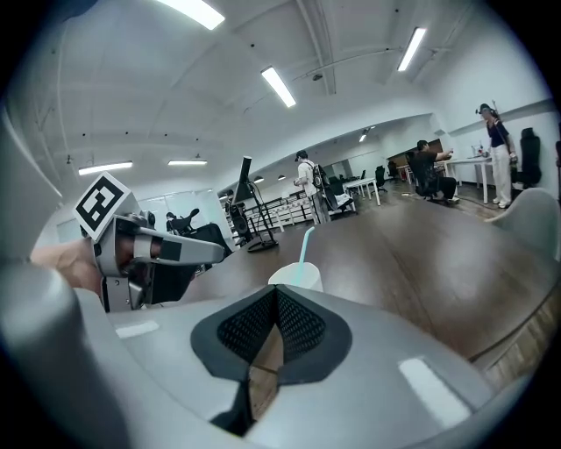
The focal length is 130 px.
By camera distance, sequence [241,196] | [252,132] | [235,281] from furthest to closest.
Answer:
[252,132]
[241,196]
[235,281]

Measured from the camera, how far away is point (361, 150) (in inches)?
172.01

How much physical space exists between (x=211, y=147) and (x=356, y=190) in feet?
18.953

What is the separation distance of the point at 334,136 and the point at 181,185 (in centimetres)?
489.9

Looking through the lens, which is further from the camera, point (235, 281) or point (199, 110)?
point (199, 110)

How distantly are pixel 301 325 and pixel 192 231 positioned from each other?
1474 mm

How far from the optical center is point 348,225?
627 millimetres

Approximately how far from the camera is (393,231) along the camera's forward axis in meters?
0.402

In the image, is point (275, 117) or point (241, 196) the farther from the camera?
point (275, 117)

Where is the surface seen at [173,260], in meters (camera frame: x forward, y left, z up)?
(0.119, 0.114, -0.043)

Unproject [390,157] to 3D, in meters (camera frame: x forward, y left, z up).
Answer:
(4.092, -4.435, 2.522)

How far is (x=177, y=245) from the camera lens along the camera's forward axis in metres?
0.123

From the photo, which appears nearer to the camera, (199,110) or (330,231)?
(330,231)

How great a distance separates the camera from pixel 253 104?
9.305 ft

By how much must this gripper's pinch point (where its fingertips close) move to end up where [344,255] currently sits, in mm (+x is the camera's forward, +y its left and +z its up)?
(284, -215, -58)

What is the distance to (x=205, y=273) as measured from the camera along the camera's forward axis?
24.25 inches

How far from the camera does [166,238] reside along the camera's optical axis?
0.384 ft

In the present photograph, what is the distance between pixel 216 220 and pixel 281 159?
321.8 centimetres

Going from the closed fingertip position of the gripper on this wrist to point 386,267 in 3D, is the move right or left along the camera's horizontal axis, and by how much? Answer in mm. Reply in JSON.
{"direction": "right", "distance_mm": 267}

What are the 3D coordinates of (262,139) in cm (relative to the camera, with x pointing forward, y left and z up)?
(364.5, 50.5, 243.9)

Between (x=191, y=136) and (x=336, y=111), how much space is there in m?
4.070

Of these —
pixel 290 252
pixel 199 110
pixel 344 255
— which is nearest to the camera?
pixel 344 255

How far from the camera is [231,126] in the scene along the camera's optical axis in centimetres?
350.6

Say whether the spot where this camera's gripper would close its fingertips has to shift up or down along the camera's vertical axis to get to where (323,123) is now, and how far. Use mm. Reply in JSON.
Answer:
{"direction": "up", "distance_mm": 2658}

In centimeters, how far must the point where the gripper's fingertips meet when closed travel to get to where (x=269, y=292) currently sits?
1.2

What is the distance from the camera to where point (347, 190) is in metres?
3.227

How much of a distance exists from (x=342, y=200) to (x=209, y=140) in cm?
443.5
